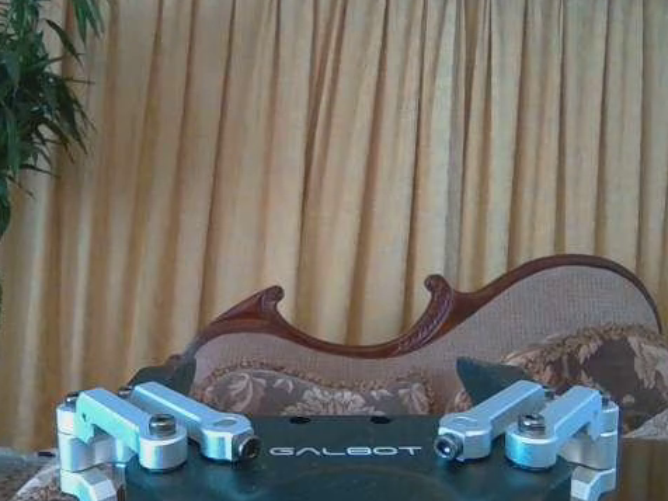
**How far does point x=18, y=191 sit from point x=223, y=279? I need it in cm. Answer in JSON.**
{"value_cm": 95.3}

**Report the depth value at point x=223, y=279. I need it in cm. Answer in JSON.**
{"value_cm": 241.8}

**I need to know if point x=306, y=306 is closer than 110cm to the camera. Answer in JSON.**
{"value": false}

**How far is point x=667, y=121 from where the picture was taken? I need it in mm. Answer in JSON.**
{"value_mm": 2621}

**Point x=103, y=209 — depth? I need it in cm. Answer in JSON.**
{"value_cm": 234.2}

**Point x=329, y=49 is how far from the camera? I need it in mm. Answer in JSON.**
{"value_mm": 2454}

